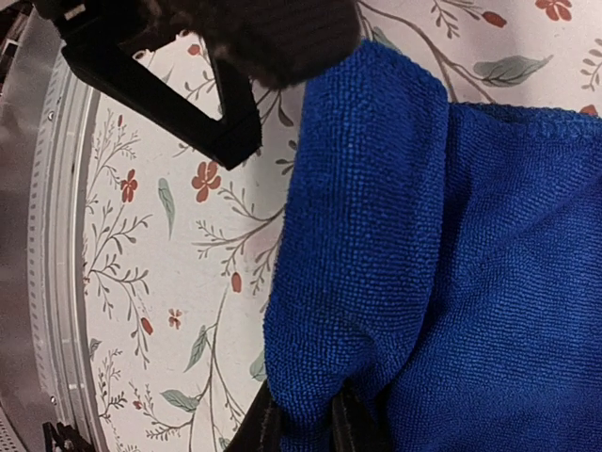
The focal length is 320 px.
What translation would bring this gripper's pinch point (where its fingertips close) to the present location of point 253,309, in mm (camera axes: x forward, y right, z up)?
(33, -21, 18)

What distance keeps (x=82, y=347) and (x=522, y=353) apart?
26.5 centimetres

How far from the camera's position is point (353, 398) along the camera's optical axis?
0.234 ft

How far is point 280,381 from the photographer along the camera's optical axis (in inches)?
2.85

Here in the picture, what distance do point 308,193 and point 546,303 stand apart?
3.05 inches

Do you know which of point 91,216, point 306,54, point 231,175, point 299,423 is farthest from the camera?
point 91,216

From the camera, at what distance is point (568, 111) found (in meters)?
0.073

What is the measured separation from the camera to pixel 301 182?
0.073 meters

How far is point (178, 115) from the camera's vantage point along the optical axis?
91 millimetres

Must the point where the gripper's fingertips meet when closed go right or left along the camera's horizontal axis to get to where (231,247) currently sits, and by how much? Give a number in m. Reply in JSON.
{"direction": "left", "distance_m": 0.031}

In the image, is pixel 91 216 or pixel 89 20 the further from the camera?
pixel 91 216

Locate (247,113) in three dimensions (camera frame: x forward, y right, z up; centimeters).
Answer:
(9.9, -1.8, 3.6)

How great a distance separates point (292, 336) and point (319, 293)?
1.3 cm

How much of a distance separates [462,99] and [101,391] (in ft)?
0.901

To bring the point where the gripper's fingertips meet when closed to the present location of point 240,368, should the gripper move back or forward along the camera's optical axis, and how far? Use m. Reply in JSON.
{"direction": "forward", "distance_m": 0.035}

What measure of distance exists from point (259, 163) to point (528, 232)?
101 millimetres

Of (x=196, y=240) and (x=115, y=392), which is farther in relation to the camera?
(x=115, y=392)

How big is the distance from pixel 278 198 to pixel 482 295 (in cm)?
8.0

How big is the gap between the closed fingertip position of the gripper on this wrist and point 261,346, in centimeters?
3.5

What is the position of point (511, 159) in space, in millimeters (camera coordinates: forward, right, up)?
(80, 62, 19)

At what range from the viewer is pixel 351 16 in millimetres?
40

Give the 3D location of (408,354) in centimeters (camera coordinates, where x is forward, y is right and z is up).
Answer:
(8.1, 3.0, -3.6)

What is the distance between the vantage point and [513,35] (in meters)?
0.086

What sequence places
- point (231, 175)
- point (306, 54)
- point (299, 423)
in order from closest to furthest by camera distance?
point (306, 54)
point (299, 423)
point (231, 175)

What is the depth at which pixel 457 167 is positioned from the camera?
87 millimetres

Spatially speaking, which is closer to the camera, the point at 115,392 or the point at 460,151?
the point at 460,151

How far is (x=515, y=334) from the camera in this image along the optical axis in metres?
0.077
